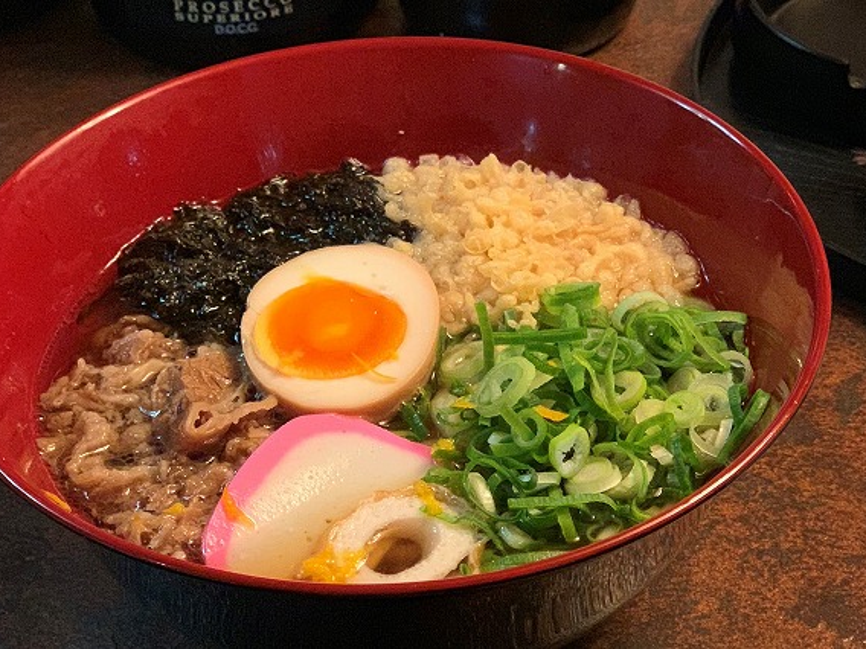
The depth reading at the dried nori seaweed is sixteen inches.
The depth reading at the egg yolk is fifteen inches.
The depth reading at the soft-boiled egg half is fifteen inches.
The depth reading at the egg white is fourteen inches.
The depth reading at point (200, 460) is fourteen inches.
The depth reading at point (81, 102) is nineteen inches.
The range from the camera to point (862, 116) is seventeen inches.
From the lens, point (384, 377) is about fourteen inches away.
